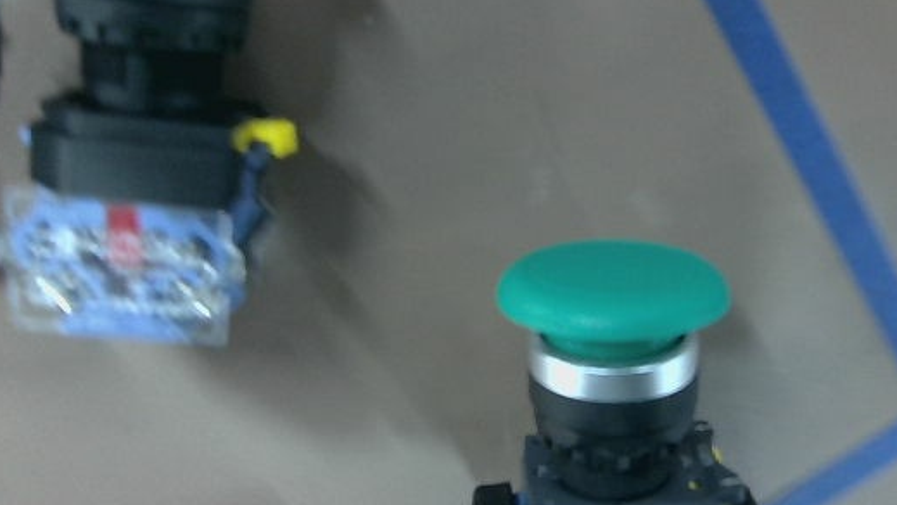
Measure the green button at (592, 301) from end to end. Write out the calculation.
Real size ≈ 3.9 cm
Edge pixels: (498, 301), (728, 301)
Size in the image = 728 - 498 = 230 px
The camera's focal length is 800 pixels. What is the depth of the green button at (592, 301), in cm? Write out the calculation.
Depth = focal length × real size / size in the image = 800 × 3.9 / 230 = 13.6 cm
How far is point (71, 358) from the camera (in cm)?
16.0
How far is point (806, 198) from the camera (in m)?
0.173
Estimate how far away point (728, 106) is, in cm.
16.6
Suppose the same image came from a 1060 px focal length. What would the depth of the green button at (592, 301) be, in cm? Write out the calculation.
Depth = focal length × real size / size in the image = 1060 × 3.9 / 230 = 18.0 cm
